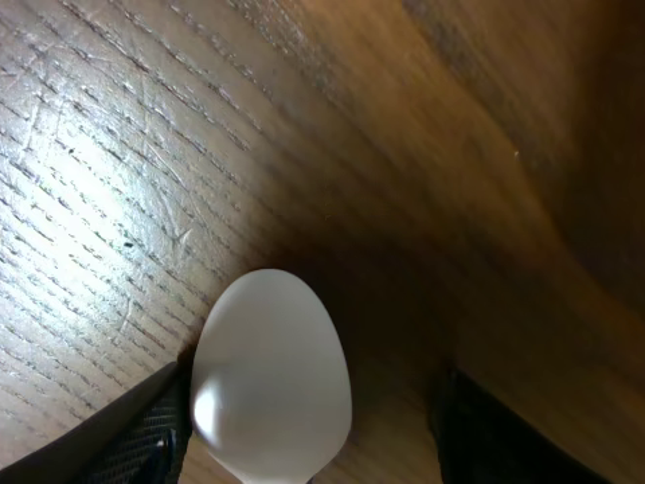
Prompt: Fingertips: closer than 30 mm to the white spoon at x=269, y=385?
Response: Yep

